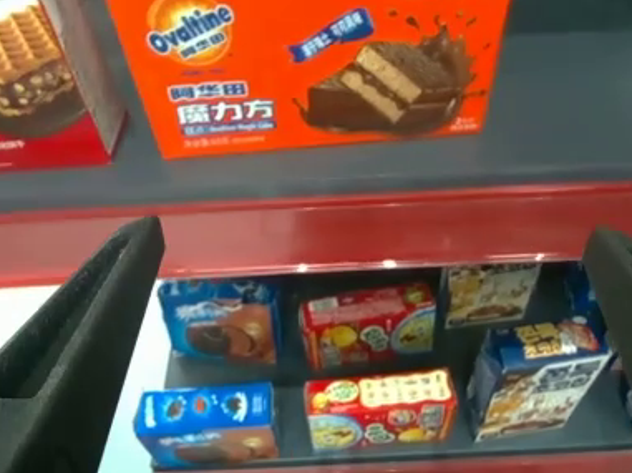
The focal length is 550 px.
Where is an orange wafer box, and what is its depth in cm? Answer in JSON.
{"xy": [287, 55], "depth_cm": 25.0}
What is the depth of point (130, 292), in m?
0.11
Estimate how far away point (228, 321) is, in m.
0.67
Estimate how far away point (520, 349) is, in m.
0.53
